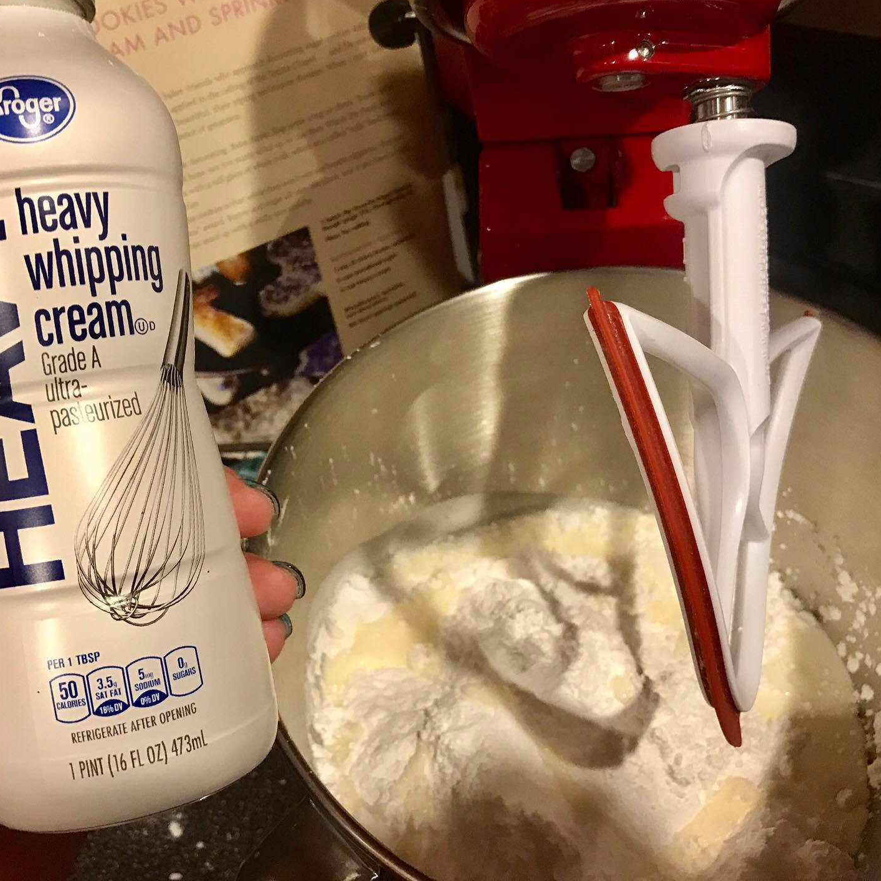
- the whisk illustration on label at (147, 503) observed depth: 25.8cm
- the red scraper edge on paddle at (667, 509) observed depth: 28.3cm
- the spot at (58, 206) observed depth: 25.1cm
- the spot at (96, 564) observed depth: 25.4cm
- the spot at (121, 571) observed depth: 25.4cm
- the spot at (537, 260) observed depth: 38.6cm
